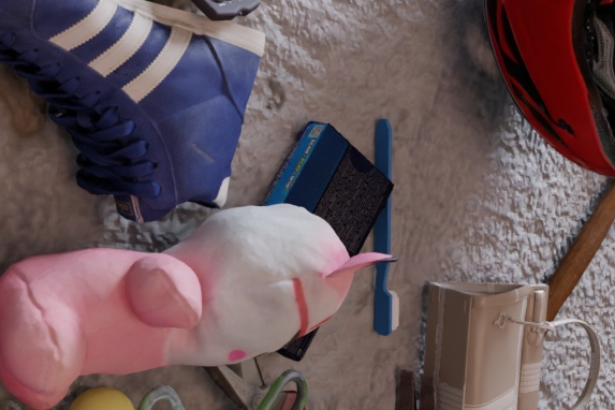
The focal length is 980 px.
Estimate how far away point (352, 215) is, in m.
0.671
